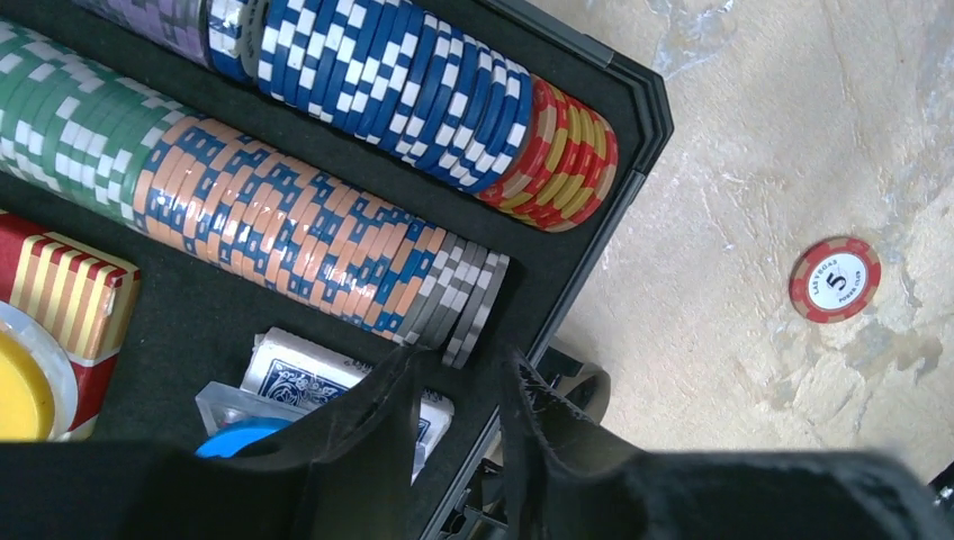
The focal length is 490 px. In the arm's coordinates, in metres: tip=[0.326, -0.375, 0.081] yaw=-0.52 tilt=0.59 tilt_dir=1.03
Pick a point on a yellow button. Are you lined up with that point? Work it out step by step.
Yellow button: at (25, 387)
Spot straight below the gripper: (458, 356)
Error right in the image ≈ -0.119 m
Error up in the image ≈ -0.004 m
Image right, in the arm's axes = (cos(yaw), sin(yaw)) = (cos(-0.52), sin(-0.52)) = (0.868, -0.497)
Image up, in the arm's axes = (-sin(yaw), cos(yaw)) = (0.497, 0.868)
Move = error right * image right + error up * image up = -0.119 * (0.868, -0.497) + (-0.004) * (0.497, 0.868) = (-0.105, 0.056) m
New position = tip + move = (0.326, -0.375) + (-0.105, 0.056) = (0.221, -0.319) m
Distance to move = sqrt((-0.105)^2 + 0.056^2) = 0.119 m
Lined up (within 0.02 m)? 0.119 >= 0.02, so no
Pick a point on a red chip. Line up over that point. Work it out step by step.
Red chip: at (836, 276)
Spot straight below the gripper: (458, 356)
Error right in the image ≈ 0.164 m
Error up in the image ≈ 0.010 m
Image right, in the arm's axes = (cos(yaw), sin(yaw)) = (cos(-0.52), sin(-0.52)) = (0.868, -0.497)
Image up, in the arm's axes = (-sin(yaw), cos(yaw)) = (0.497, 0.868)
Move = error right * image right + error up * image up = 0.164 * (0.868, -0.497) + 0.010 * (0.497, 0.868) = (0.147, -0.073) m
New position = tip + move = (0.326, -0.375) + (0.147, -0.073) = (0.473, -0.448) m
Distance to move = sqrt(0.147^2 + (-0.073)^2) = 0.164 m
Lined up before moving (within 0.02 m)? 0.164 >= 0.02, so no
